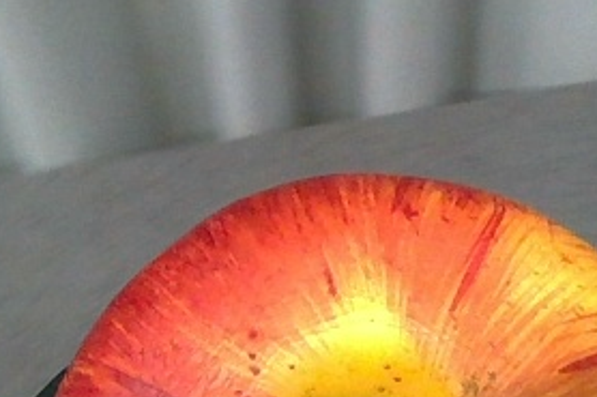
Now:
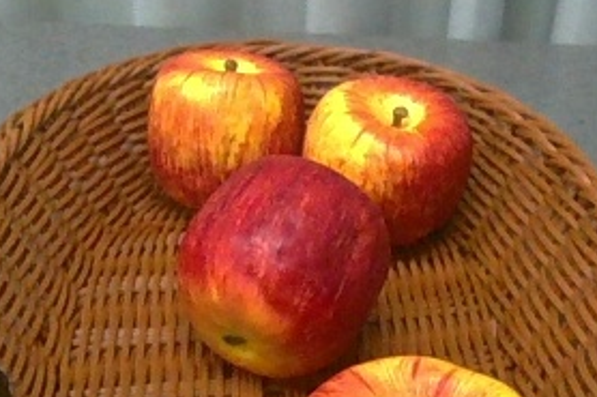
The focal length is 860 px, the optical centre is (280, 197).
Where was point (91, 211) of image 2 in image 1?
out of view
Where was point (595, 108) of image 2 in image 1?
hidden
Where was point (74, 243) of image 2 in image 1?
out of view
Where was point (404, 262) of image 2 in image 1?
out of view
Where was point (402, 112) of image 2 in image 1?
out of view
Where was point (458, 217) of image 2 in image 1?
out of view
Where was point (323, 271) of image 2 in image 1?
out of view
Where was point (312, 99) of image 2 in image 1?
out of view
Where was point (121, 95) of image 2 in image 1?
out of view
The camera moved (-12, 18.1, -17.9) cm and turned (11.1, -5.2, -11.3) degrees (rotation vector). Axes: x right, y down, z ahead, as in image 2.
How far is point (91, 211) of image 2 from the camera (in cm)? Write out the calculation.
Match in image 1: out of view, so can't triangulate
Depth: about 37.3 cm
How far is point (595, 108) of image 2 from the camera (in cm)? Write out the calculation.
Match in image 1: hidden, so can't triangulate
Depth: about 54.9 cm
